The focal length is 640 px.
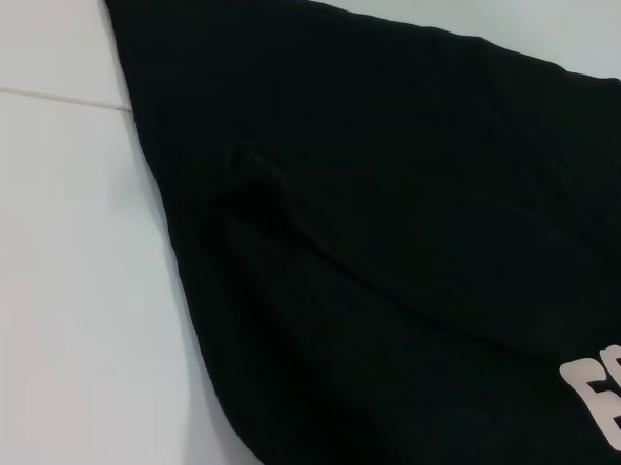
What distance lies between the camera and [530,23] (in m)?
0.671

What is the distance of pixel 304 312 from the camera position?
259 millimetres

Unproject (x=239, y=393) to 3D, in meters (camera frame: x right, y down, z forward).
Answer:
(-0.026, 0.059, 0.233)

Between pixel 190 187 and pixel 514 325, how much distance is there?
172 mm

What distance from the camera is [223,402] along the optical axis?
0.751 ft

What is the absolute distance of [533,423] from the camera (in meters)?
0.282

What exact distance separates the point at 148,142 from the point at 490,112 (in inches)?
11.03

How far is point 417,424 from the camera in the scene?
24.9cm

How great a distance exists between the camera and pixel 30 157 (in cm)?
26.7

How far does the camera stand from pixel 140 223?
0.269 meters

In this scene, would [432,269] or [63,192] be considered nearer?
[63,192]

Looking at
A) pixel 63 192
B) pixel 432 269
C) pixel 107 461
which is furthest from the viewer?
pixel 432 269

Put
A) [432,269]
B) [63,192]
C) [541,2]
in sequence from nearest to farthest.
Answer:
[63,192]
[432,269]
[541,2]

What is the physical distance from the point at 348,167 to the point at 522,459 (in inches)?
6.80

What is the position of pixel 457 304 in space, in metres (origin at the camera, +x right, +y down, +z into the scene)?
(0.071, 0.035, 0.313)

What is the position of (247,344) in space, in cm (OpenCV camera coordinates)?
(-2.4, 4.3, 24.7)

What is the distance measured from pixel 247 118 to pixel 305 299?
12.5 cm

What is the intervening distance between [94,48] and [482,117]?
0.275 metres

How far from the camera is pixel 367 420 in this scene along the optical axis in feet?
0.784

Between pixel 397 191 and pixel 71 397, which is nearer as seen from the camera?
pixel 71 397

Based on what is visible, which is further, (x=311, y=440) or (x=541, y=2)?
(x=541, y=2)

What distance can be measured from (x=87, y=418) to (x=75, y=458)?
0.014 meters

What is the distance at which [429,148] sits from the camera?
0.408 meters
